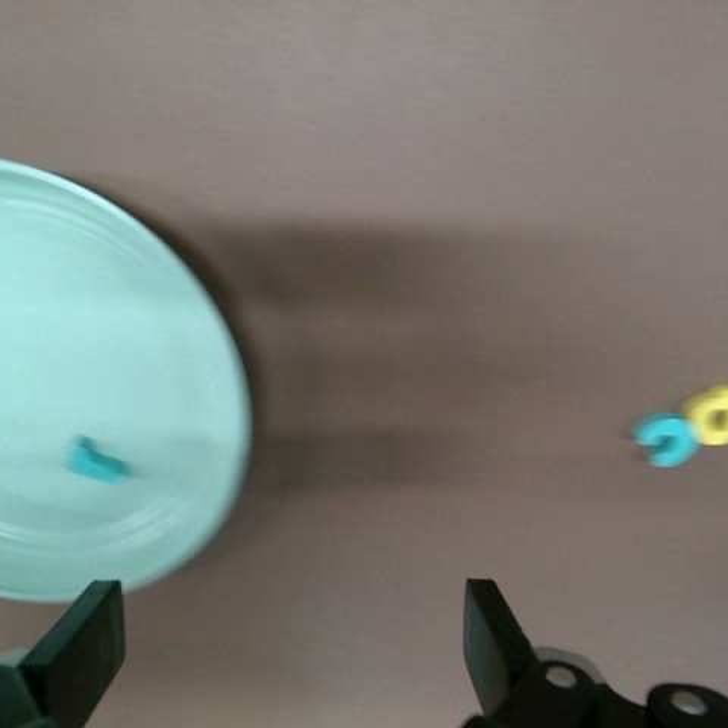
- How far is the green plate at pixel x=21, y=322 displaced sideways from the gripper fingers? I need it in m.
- Left 0.124 metres.
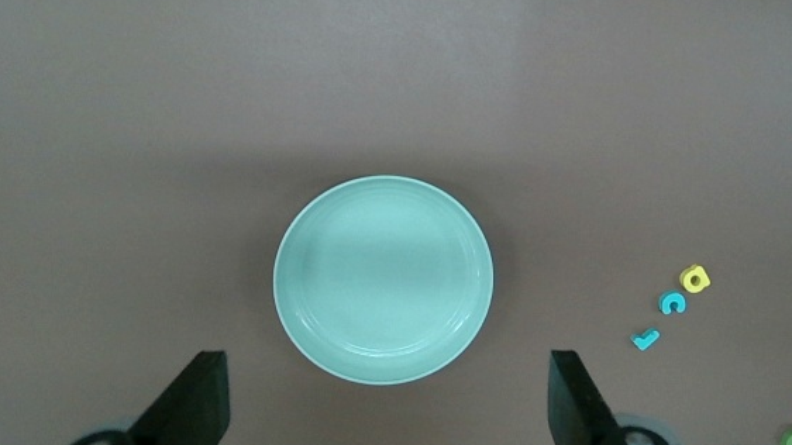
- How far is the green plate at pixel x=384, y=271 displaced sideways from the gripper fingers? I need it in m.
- Left 0.028 metres.
